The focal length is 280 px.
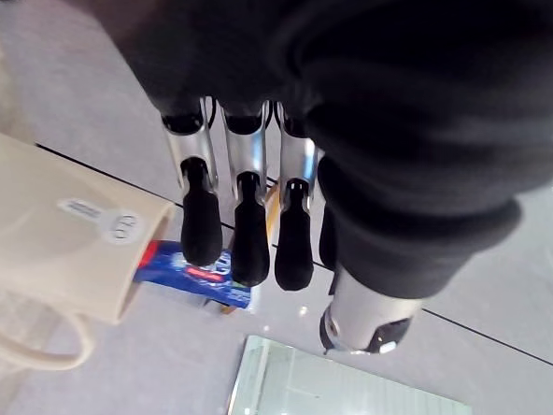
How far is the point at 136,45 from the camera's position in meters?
0.067

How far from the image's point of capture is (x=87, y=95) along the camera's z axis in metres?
0.588

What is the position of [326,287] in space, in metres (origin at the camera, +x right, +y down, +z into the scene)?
(0.114, 0.184, 0.628)

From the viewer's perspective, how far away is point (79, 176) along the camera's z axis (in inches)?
7.62

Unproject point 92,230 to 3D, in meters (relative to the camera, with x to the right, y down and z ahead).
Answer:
(-0.115, 0.015, 0.181)

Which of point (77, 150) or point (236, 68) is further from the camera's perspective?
point (77, 150)

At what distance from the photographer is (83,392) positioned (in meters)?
0.379

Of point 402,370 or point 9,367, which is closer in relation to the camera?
point 9,367

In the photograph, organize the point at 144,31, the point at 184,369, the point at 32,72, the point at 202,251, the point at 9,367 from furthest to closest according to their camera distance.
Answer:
the point at 32,72 > the point at 184,369 > the point at 9,367 > the point at 202,251 > the point at 144,31

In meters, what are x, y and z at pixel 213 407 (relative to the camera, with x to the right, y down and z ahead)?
(-0.099, 0.316, 0.431)

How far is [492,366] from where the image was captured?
634mm

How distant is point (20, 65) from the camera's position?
55.2 centimetres

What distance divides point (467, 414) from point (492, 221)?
0.837 m

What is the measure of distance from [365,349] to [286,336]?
1.460ft

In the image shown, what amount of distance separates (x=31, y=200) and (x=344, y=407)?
0.579m

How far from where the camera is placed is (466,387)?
0.585 m

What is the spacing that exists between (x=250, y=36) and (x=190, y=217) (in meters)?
0.074

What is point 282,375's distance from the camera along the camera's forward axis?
49.4cm

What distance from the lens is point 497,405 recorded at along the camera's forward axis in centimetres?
60.0

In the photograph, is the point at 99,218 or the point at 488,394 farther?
the point at 488,394

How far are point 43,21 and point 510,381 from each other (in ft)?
4.364

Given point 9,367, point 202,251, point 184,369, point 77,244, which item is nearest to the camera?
point 202,251

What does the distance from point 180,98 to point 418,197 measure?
6.6 cm
